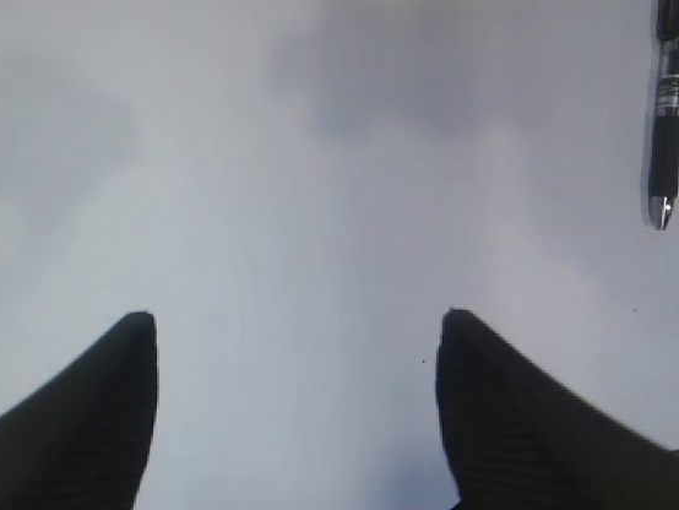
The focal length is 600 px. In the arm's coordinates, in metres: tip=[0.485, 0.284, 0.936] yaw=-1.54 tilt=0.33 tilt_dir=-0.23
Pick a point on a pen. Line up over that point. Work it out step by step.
Pen: pixel (661, 163)
Going straight down, the gripper lands at: (263, 244)
Gap right in the picture ≈ 0.188 m
Gap up in the picture ≈ 0.039 m
Picture right, in the arm's axes = (cos(yaw), sin(yaw)) = (cos(-1.54), sin(-1.54)) = (0.031, -1.000)
Picture up, in the arm's axes = (-sin(yaw), cos(yaw)) = (1.000, 0.031)
Move = gap right * picture right + gap up * picture up = 0.188 * (0.031, -1.000) + 0.039 * (1.000, 0.031) = (0.045, -0.187) m
Target = tip + move = (0.485, 0.284) + (0.045, -0.187) = (0.530, 0.097) m
Distance to move = sqrt(0.045^2 + (-0.187)^2) = 0.192 m
Lined up before moving (within 0.02 m)? 0.192 >= 0.02, so no
